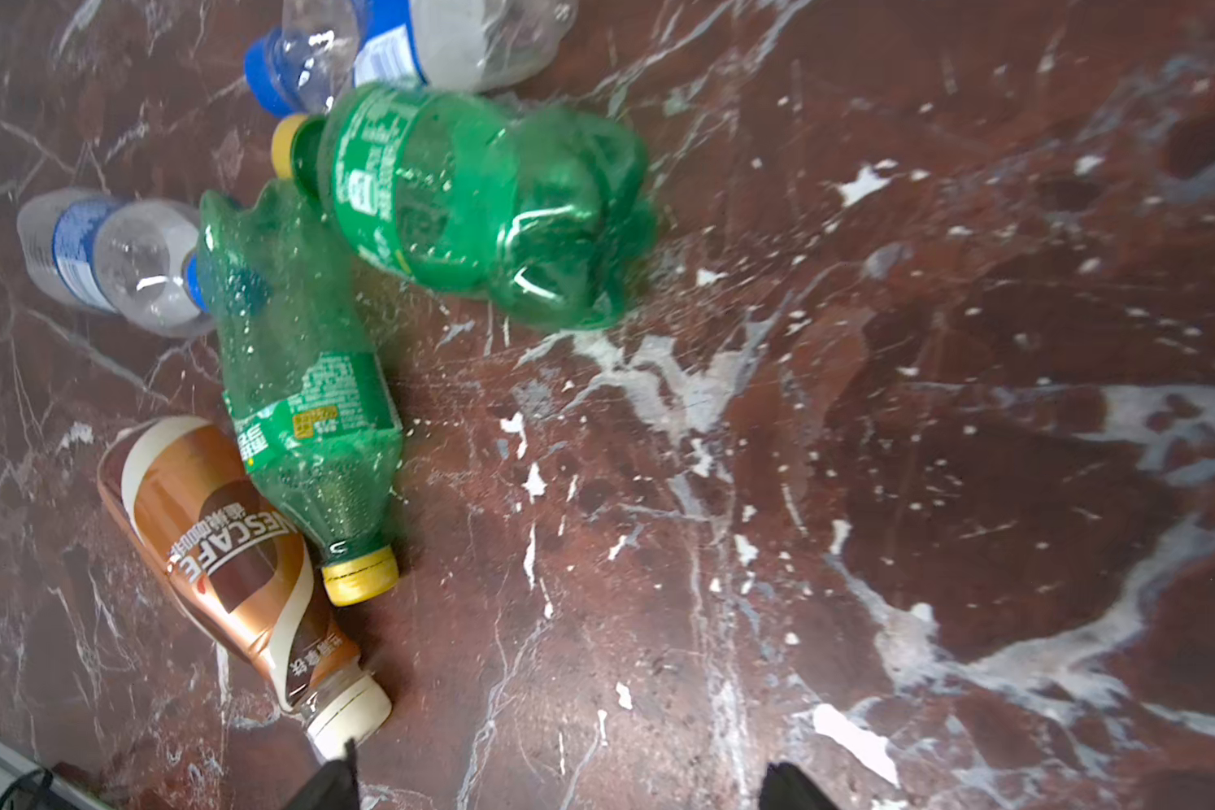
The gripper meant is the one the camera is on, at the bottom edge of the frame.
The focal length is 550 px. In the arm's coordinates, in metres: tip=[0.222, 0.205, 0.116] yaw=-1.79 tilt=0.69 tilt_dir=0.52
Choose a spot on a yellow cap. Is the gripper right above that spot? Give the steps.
Yellow cap: pixel (357, 579)
Where the gripper would land: (699, 637)
Gap right in the picture ≈ -0.133 m
Gap up in the picture ≈ 0.013 m
Picture right, in the arm's axes = (cos(yaw), sin(yaw)) = (cos(-1.79), sin(-1.79)) = (-0.217, -0.976)
Picture up, in the arm's axes = (-sin(yaw), cos(yaw)) = (0.976, -0.217)
Move = gap right × picture right + gap up × picture up = -0.133 × (-0.217, -0.976) + 0.013 × (0.976, -0.217) = (0.042, 0.127) m
New position = tip + move = (0.222, 0.205) + (0.042, 0.127) = (0.264, 0.332) m
Length of the move = √(0.042² + 0.127²) = 0.134 m
Lined up (within 0.02 m)? 0.134 ≥ 0.02, so no
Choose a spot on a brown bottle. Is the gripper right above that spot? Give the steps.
Brown bottle: pixel (216, 542)
Where the gripper would land: (699, 637)
Gap right in the picture ≈ -0.189 m
Gap up in the picture ≈ 0.028 m
Picture right, in the arm's axes = (cos(yaw), sin(yaw)) = (cos(-1.79), sin(-1.79)) = (-0.217, -0.976)
Picture up, in the arm's axes = (-sin(yaw), cos(yaw)) = (0.976, -0.217)
Move = gap right × picture right + gap up × picture up = -0.189 × (-0.217, -0.976) + 0.028 × (0.976, -0.217) = (0.068, 0.178) m
New position = tip + move = (0.222, 0.205) + (0.068, 0.178) = (0.290, 0.383) m
Length of the move = √(0.068² + 0.178²) = 0.191 m
Lined up (within 0.02 m)? 0.191 ≥ 0.02, so no
